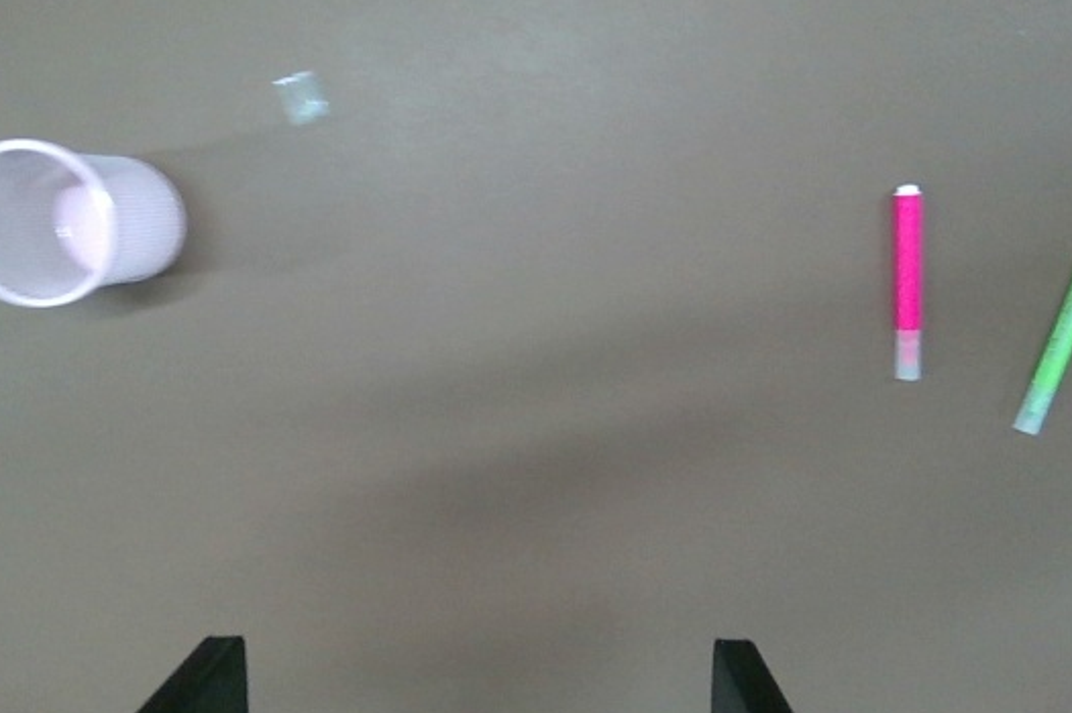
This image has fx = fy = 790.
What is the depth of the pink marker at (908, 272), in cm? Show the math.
True size ~ 13.1 cm
Edge pixels: (908, 186), (908, 379)
Size in the image = 379 - 186 = 193 px
Distance = focal length * true size / size in the image = 790 * 13.1 / 193 = 53.6 cm
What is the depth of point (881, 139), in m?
0.50
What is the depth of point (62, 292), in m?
0.46
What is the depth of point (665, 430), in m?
0.55
